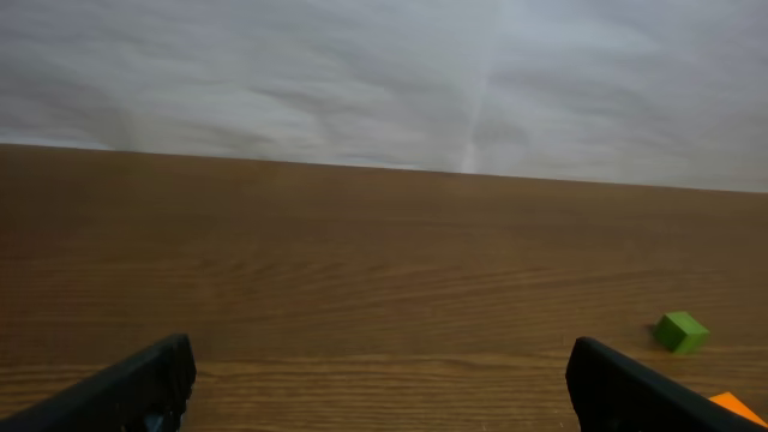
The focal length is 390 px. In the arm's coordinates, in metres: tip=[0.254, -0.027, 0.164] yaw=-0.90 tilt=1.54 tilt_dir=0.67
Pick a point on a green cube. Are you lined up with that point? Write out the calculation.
Green cube: pixel (681, 334)
Spot straight below the gripper: below the image
Offset right in the image ≈ 0.284 m
Offset up in the image ≈ 0.205 m
Image right, in the arm's axes = (cos(yaw), sin(yaw)) = (cos(-0.90), sin(-0.90)) = (0.622, -0.783)
Image up, in the arm's axes = (-sin(yaw), cos(yaw)) = (0.783, 0.622)
Move = offset right × image right + offset up × image up = 0.284 × (0.622, -0.783) + 0.205 × (0.783, 0.622) = (0.337, -0.095) m
Goal = tip + move = (0.254, -0.027) + (0.337, -0.095) = (0.591, -0.122) m
Length of the move = √(0.337² + (-0.095)²) = 0.350 m
Lined up (within 0.02 m)? 0.350 ≥ 0.02, so no
